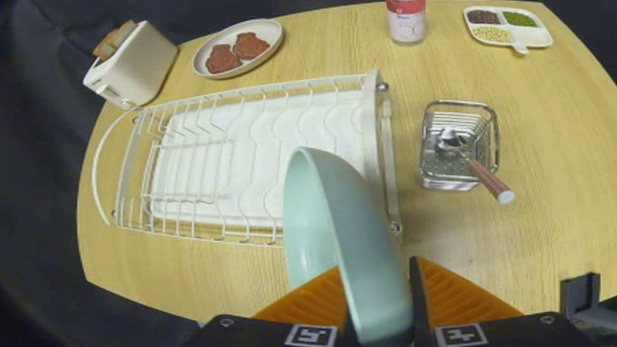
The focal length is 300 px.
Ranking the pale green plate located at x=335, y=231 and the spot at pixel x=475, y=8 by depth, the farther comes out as the spot at pixel x=475, y=8.
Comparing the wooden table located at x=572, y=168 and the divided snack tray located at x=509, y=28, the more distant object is the divided snack tray.
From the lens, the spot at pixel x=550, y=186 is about 30.0cm away.
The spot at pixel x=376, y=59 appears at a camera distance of 44.0cm.
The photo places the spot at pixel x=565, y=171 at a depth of 29.7cm.
